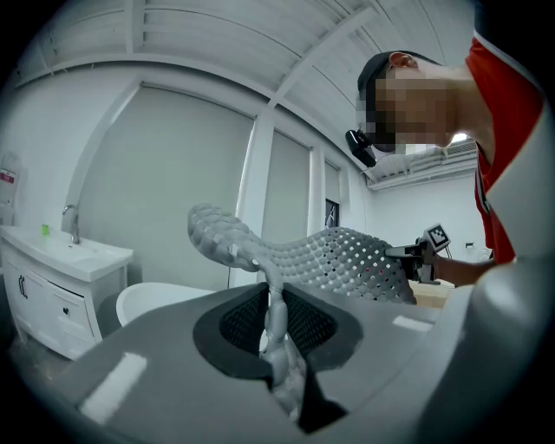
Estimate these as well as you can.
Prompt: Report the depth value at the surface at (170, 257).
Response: 0.93 meters

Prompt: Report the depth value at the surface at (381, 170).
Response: 2.79 meters

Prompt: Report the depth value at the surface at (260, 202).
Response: 1.21 meters

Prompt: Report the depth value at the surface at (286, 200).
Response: 1.56 meters

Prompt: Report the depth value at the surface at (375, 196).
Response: 2.89 meters

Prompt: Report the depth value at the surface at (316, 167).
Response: 1.74 meters

